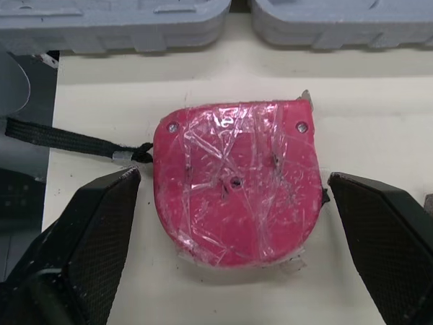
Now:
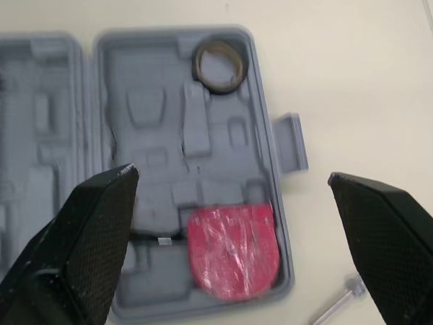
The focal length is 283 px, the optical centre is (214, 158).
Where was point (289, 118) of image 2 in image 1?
out of view
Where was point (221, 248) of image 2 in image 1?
moved
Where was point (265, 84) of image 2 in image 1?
out of view
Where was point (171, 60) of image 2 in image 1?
out of view
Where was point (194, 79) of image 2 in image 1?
out of view
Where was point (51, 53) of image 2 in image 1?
out of view
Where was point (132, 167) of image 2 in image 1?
on the gripper
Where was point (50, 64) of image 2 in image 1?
out of view
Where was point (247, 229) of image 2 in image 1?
moved
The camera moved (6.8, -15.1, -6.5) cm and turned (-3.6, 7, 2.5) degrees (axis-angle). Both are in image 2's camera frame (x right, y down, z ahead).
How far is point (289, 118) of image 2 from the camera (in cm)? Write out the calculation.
Match in image 1: out of view, so can't triangulate
Estimated depth ≈ 19.2 cm
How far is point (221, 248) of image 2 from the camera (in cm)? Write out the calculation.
Match in image 1: it moved, so can't triangulate
Estimated depth ≈ 18.0 cm
